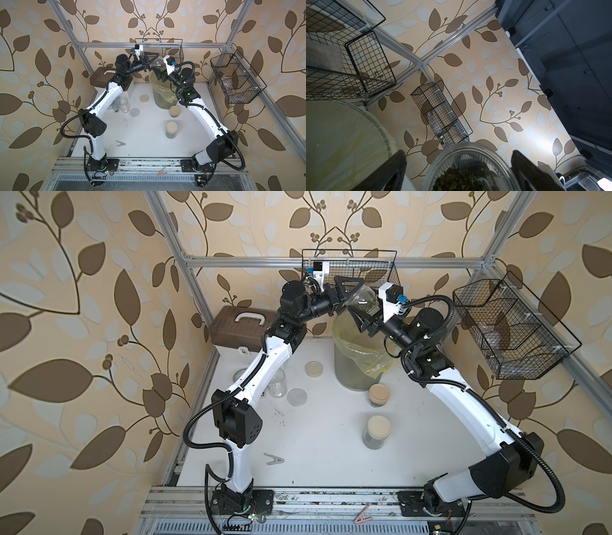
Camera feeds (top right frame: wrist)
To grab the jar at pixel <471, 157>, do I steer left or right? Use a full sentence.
Aligning the TCP with the jar at pixel <471, 157> requires a shift to the right.
